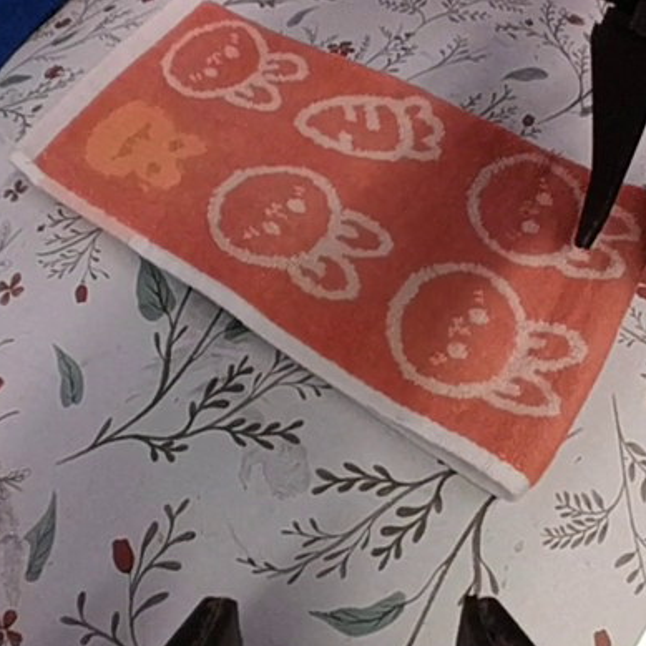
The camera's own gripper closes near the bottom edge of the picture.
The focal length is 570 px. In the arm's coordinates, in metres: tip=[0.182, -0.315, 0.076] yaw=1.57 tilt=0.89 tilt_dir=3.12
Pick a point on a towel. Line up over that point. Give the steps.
Towel: pixel (384, 233)
Where the gripper would land: (348, 610)
Error right in the image ~ 0.013 m
Error up in the image ~ 0.125 m
Image right, in the arm's axes = (cos(yaw), sin(yaw)) = (cos(1.57), sin(1.57)) = (0.001, 1.000)
Image up, in the arm's axes = (-sin(yaw), cos(yaw)) = (-1.000, 0.001)
Move = error right * image right + error up * image up = 0.013 * (0.001, 1.000) + 0.125 * (-1.000, 0.001) = (-0.125, 0.013) m
Goal = tip + move = (0.182, -0.315) + (-0.125, 0.013) = (0.057, -0.302) m
Distance to move = sqrt((-0.125)**2 + 0.013**2) = 0.126 m
Lined up already (within 0.02 m)? 0.126 >= 0.02, so no
